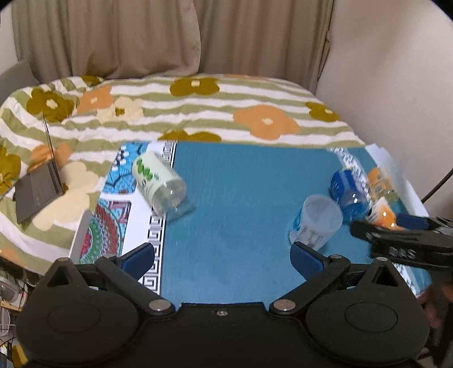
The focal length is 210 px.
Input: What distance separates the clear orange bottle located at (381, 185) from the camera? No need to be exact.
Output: The distance between the lens and the clear orange bottle located at (381, 185) is 355 millimetres.
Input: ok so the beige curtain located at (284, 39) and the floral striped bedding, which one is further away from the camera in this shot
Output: Checking the beige curtain located at (284, 39) against the floral striped bedding, the farther from the camera turns out to be the beige curtain.
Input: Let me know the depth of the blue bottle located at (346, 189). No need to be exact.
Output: The blue bottle located at (346, 189) lies at roughly 327 millimetres from the camera.
